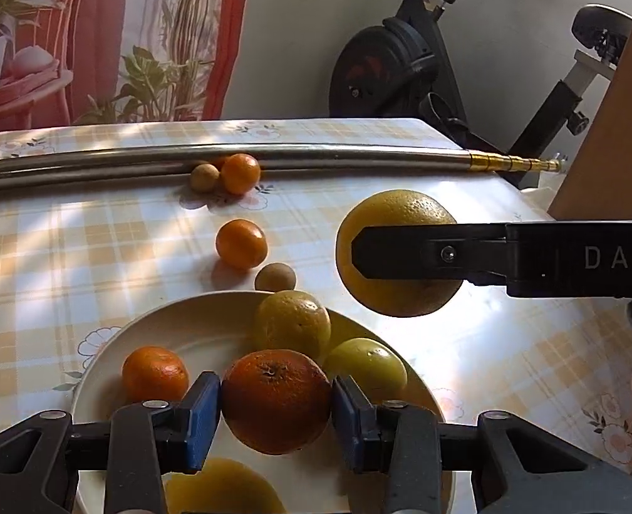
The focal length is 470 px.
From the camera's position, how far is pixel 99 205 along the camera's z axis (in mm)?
354

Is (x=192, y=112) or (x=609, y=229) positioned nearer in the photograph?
(x=609, y=229)

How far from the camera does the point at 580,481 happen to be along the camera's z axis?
2.55 inches

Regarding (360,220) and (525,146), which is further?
(525,146)

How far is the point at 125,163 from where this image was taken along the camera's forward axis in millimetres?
382

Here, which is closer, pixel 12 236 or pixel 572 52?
pixel 12 236

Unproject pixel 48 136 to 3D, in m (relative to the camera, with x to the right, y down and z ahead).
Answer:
(-0.284, -0.133, 0.434)

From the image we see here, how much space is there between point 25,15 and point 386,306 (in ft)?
2.275

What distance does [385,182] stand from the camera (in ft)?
1.667

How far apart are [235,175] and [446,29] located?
4.103ft

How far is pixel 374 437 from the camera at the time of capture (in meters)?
0.100

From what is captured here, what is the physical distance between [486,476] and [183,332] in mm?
208

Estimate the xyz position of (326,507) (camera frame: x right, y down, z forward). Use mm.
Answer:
(7, 123, 208)

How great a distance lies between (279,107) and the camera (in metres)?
1.577

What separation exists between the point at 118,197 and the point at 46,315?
145mm

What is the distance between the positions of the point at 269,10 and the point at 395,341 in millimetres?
1348

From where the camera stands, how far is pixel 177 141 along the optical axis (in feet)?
1.564

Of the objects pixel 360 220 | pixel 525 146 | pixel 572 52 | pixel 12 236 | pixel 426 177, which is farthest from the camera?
pixel 572 52

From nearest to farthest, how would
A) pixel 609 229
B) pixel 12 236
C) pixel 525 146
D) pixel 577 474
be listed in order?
pixel 577 474 < pixel 609 229 < pixel 12 236 < pixel 525 146

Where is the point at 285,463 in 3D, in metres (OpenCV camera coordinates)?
(-0.014, 0.105, 0.222)

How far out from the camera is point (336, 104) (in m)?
1.510

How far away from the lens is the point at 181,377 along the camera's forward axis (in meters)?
0.218

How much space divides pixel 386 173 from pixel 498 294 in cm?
20.1
